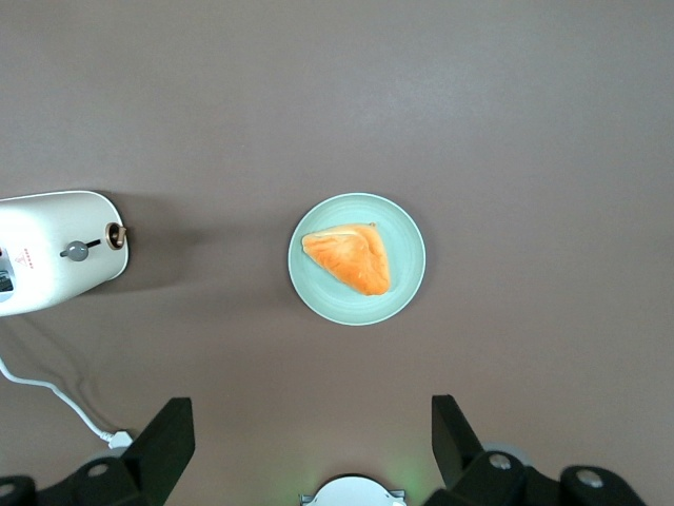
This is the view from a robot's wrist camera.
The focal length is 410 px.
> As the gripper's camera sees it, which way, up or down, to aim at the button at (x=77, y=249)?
Up
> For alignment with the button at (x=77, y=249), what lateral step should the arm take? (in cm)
Left: 29.8 cm
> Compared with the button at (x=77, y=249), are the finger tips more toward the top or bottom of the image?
Bottom
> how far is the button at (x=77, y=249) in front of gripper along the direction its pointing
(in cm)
31.4 cm
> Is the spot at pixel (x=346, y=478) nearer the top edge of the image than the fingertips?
No
